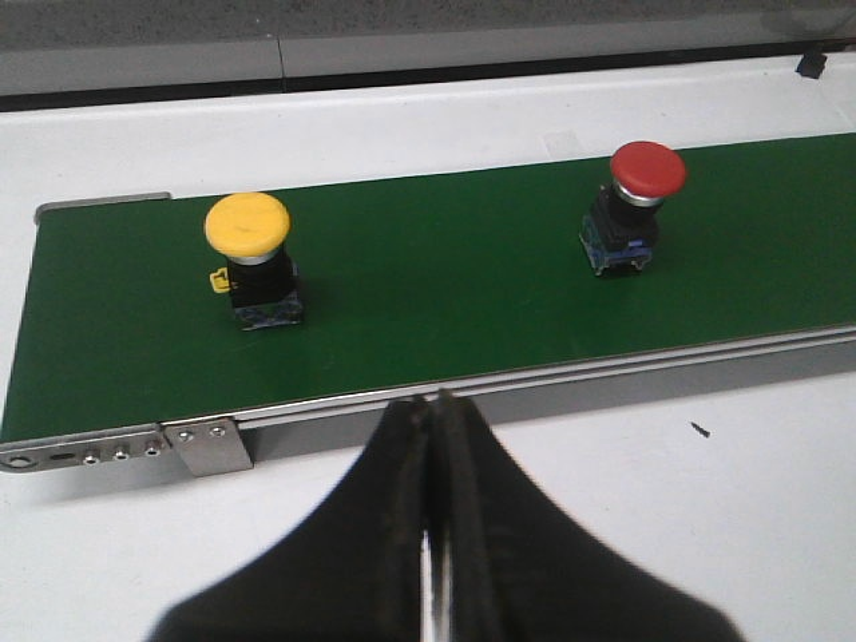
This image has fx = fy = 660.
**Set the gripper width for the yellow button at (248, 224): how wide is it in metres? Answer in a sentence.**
The real-world width of the yellow button at (248, 224) is close to 0.038 m.

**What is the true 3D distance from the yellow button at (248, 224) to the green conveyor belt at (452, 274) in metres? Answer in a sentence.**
The Euclidean distance from the yellow button at (248, 224) to the green conveyor belt at (452, 274) measures 0.128 m.

